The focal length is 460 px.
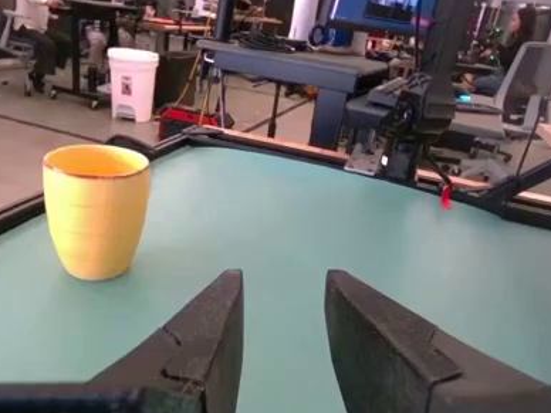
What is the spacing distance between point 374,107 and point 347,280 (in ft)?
3.550

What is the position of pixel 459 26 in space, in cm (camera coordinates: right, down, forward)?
(25.2, -24.9, 65.0)

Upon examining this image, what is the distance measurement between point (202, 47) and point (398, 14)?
1.754 ft

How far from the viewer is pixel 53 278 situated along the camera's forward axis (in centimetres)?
39.0

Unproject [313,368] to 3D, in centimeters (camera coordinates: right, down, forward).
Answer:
(2.7, 12.1, 34.6)

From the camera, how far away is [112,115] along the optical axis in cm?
370.4

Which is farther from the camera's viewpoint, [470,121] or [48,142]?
[48,142]

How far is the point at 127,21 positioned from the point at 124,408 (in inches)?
173.64

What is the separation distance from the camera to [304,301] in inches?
16.64

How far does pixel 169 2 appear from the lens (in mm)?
4846

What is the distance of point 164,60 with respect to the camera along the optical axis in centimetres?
356.0

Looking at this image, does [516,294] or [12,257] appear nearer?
[12,257]

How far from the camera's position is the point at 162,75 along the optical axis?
3.606m

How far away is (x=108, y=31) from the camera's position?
392.5 centimetres

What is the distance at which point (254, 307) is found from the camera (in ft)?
1.322

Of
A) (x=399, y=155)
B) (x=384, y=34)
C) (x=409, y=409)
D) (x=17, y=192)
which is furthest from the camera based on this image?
(x=17, y=192)

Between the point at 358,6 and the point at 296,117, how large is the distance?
254.4cm

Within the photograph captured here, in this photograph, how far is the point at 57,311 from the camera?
1.159 ft

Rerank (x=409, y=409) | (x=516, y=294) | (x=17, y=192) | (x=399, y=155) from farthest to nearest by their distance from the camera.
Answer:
1. (x=17, y=192)
2. (x=399, y=155)
3. (x=516, y=294)
4. (x=409, y=409)

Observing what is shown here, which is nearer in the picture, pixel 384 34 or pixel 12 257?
pixel 12 257

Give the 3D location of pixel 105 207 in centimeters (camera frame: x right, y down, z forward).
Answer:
(-13.7, 0.1, 36.2)

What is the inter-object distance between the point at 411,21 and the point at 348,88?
1.177 feet

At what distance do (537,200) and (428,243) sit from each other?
26.8 cm
